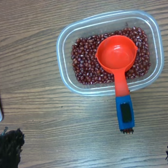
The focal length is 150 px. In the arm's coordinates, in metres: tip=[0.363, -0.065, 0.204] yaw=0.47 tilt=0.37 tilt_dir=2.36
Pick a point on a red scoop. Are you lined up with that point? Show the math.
Red scoop: at (117, 53)
Going straight down, the gripper lands at: (111, 92)
Error right in the picture ≈ 0.011 m
Error up in the picture ≈ 0.073 m
Picture right, in the arm's axes = (cos(yaw), sin(yaw)) = (cos(0.47), sin(0.47)) = (0.892, 0.453)
Picture up, in the arm's axes = (-sin(yaw), cos(yaw)) = (-0.453, 0.892)
Move = error right × picture right + error up × picture up = 0.011 × (0.892, 0.453) + 0.073 × (-0.453, 0.892) = (-0.023, 0.070) m
New position = tip + move = (0.363, -0.065) + (-0.023, 0.070) = (0.340, 0.005) m
Length of the move = √((-0.023)² + 0.070²) = 0.074 m
Lined up (within 0.02 m)? 0.074 ≥ 0.02, so no
